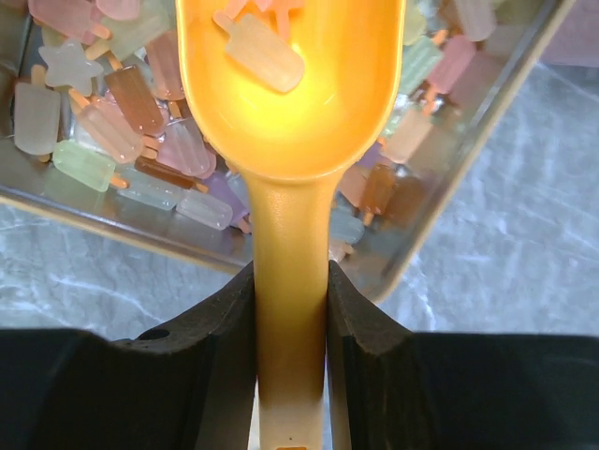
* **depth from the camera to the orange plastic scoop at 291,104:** 10.7 cm
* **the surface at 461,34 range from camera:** 17.8 cm
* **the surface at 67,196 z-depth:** 15.5 cm
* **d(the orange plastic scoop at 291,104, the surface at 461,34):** 12.2 cm
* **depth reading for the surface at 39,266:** 19.0 cm
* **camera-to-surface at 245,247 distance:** 19.2 cm
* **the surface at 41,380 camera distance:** 3.1 cm
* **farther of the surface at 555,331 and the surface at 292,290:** The surface at 555,331
